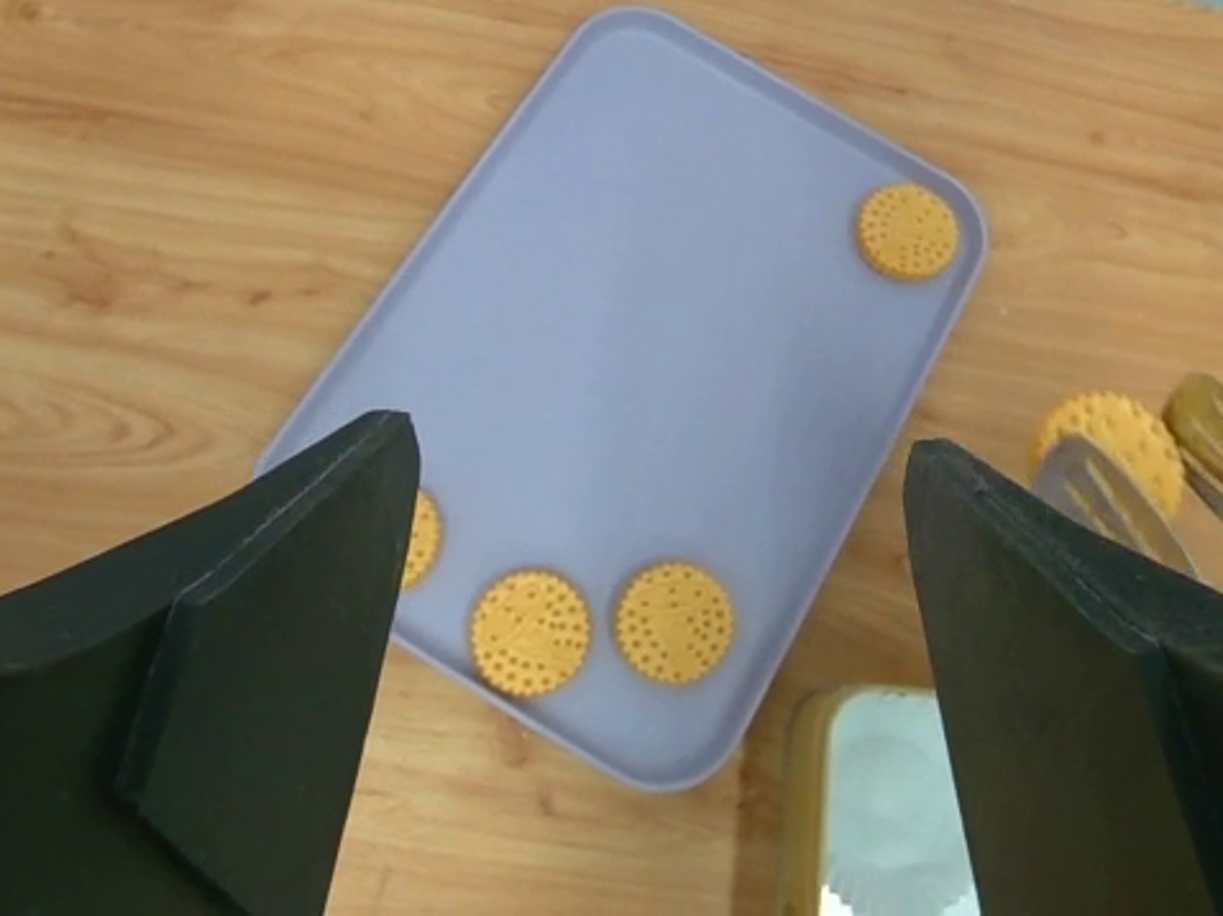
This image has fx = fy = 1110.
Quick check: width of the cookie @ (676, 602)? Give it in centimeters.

Around 4.6 centimeters across.

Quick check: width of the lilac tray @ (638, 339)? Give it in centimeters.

About 22.4 centimeters, judging by the image.

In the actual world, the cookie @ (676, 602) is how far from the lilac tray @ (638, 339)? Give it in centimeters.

Straight line: 11.5 centimeters.

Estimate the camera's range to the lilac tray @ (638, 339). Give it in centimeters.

Around 48.9 centimeters.

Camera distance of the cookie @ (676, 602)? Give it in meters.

Roughly 0.446 meters from the viewpoint.

